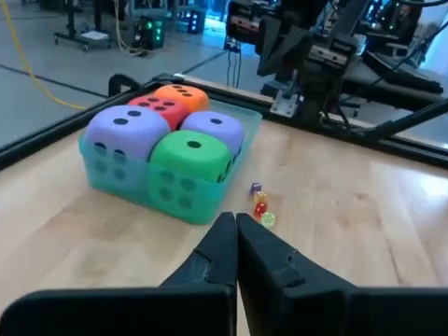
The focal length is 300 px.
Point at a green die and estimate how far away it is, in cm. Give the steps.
Pixel: (190, 154)
Edges: (174, 215), (199, 133)
Apparent size = √((199 − 174)² + (215 − 133)²) = 86 px
True size ≈ 10.2 cm
Distance from the camera = focal length × true size ÷ apparent size = 300 × 10.2 ÷ 86 = 35.6 cm
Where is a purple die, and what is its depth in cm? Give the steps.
Pixel: (211, 122)
Edges: (190, 114), (242, 141)
Apparent size = √((242 − 190)² + (141 − 114)²) = 59 px
True size ≈ 8.0 cm
Distance from the camera = focal length × true size ÷ apparent size = 300 × 8.0 ÷ 59 = 40.7 cm
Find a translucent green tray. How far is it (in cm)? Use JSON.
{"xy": [128, 177], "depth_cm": 34.7}
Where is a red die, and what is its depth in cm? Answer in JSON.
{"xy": [172, 108], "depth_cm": 41.8}
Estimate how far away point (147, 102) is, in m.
0.424
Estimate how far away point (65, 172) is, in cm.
40.0
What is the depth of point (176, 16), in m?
4.942
